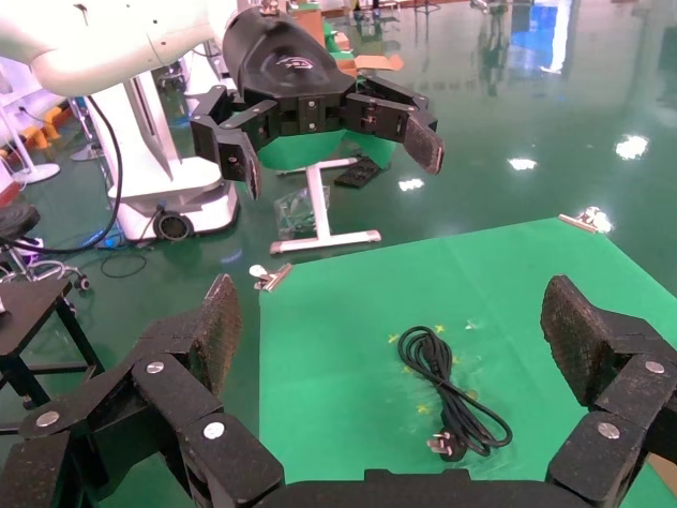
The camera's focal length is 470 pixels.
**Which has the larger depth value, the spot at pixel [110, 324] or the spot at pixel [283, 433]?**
The spot at pixel [110, 324] is more distant.

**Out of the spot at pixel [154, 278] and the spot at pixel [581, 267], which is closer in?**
The spot at pixel [581, 267], it seems.

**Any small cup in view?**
No

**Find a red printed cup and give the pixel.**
I can't tell, because I don't see any red printed cup.

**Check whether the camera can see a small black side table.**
Yes

